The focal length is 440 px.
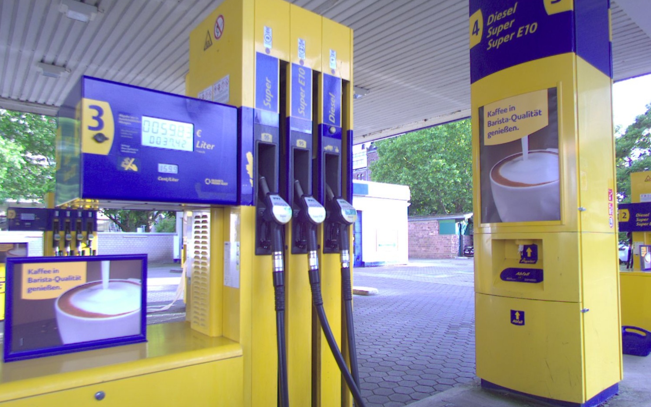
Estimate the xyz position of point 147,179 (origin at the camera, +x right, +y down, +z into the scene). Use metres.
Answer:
(-0.58, -0.07, 1.41)

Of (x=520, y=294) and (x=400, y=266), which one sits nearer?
(x=520, y=294)

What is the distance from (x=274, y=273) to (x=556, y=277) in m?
11.8

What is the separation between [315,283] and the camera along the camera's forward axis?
1040cm

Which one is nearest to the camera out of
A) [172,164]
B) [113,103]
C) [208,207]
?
[172,164]

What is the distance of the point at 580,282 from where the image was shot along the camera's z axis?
16041 mm

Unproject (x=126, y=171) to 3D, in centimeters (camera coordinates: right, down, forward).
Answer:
(-63, -10, 137)

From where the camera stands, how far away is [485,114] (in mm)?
3788

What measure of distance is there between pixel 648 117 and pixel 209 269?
85.0ft

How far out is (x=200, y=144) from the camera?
4.39 feet

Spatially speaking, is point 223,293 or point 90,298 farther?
point 223,293

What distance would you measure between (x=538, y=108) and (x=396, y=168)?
36502 millimetres

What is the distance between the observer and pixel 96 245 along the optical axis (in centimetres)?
743

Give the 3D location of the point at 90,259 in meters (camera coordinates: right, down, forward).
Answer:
(-4.21, 0.97, 7.73)

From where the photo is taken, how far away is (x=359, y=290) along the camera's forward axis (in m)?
11.3

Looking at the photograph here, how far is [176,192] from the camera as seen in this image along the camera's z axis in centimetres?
147

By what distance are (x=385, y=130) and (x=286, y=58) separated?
41.3 feet

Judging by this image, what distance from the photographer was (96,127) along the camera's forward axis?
4.33ft

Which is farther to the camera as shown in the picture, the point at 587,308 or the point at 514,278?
the point at 514,278

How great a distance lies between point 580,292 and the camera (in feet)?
42.4

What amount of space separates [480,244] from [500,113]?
108cm

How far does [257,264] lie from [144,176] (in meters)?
19.6

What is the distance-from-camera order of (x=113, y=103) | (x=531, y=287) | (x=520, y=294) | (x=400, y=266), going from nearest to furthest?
(x=113, y=103), (x=520, y=294), (x=531, y=287), (x=400, y=266)
